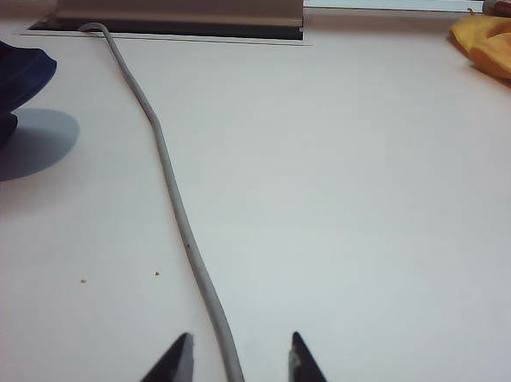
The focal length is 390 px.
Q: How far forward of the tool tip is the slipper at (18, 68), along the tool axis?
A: 20.6 cm more.
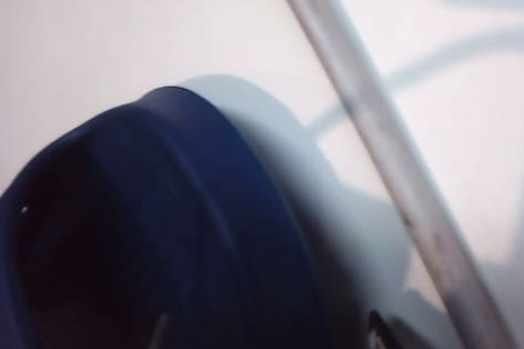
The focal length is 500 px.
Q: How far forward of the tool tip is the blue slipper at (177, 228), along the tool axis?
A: 2.9 cm more.
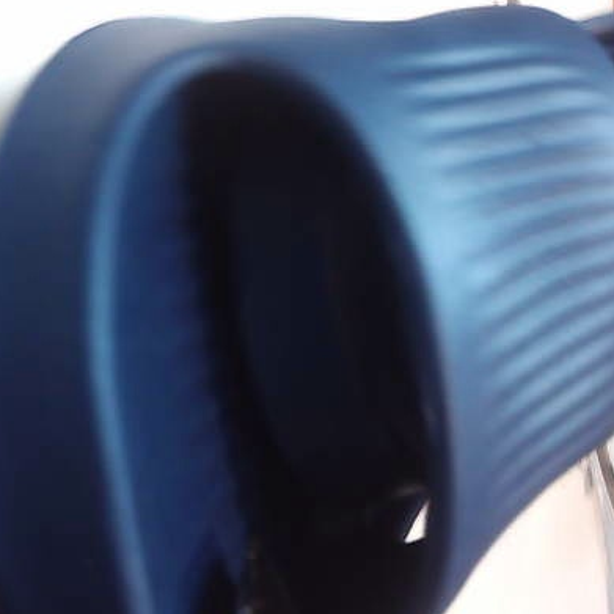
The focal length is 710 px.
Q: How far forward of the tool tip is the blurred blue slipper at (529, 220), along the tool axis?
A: 2.9 cm more.
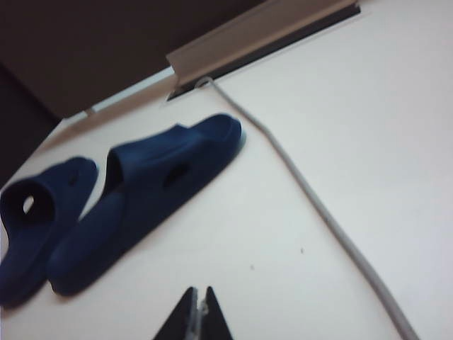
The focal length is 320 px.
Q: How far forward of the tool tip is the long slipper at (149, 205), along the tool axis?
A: 20.9 cm more.
